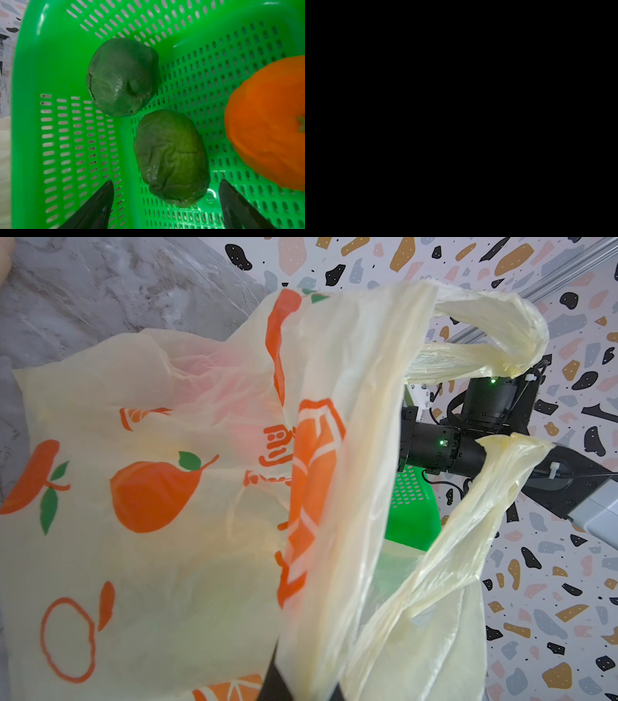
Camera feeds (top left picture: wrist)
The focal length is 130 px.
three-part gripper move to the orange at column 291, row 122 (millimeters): right by 60, up by 57, back by 10
